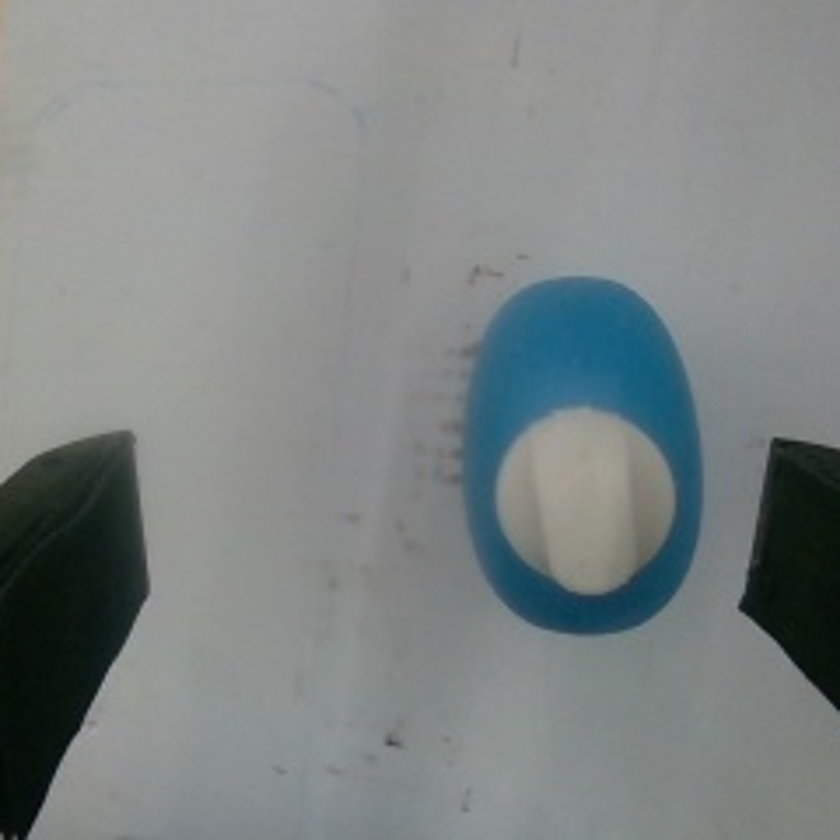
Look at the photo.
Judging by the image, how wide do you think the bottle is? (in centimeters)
5.0 cm
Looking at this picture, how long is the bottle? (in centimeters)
8.3 cm
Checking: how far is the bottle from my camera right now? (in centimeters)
16.1 cm
